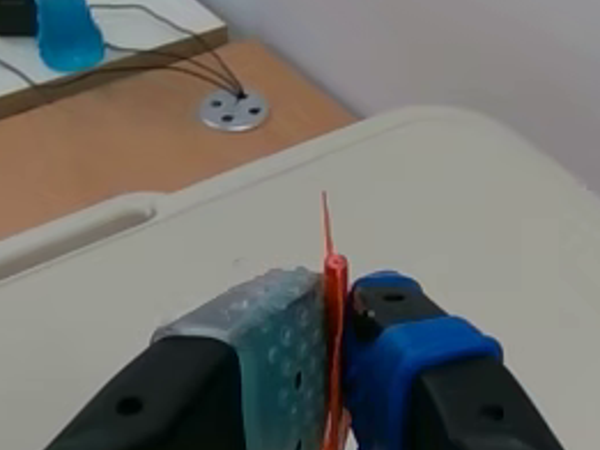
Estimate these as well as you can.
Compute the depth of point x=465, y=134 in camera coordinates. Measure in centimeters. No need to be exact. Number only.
57
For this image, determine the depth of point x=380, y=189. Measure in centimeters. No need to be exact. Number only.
53
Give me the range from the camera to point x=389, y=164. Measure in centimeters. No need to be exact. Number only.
55
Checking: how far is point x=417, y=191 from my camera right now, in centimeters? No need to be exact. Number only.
53
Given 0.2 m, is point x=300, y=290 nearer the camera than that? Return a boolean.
true
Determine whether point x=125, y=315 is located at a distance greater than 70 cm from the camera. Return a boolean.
false
